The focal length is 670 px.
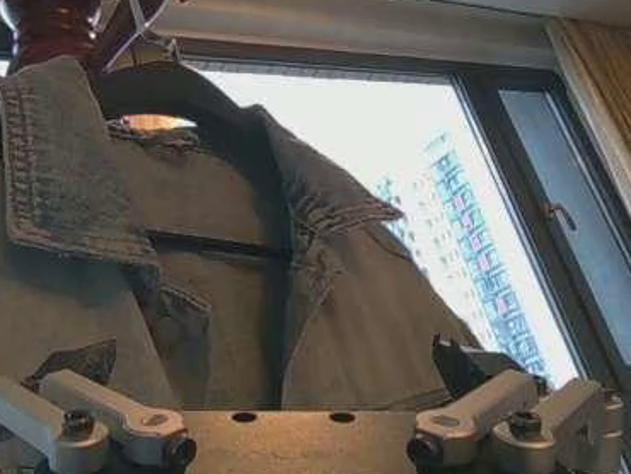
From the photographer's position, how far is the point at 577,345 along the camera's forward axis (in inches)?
88.75

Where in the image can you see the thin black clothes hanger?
(215, 244)

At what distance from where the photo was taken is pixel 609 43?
2587 mm

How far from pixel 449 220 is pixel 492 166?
0.286 meters

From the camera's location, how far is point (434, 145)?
2.423 metres

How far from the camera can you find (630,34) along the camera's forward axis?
8.696 feet

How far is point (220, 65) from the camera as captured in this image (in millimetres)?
2051

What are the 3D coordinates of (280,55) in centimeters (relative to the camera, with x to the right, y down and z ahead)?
(-11.5, -59.2, 213.7)

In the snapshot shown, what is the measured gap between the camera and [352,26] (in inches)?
85.08

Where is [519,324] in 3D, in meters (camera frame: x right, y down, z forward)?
(0.659, 0.283, 2.271)

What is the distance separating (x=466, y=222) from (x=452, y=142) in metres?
0.315

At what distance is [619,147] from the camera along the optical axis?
7.807ft

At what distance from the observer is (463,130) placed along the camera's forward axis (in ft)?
8.244

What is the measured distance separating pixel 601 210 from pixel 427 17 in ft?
3.141

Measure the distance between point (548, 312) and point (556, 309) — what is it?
35 millimetres
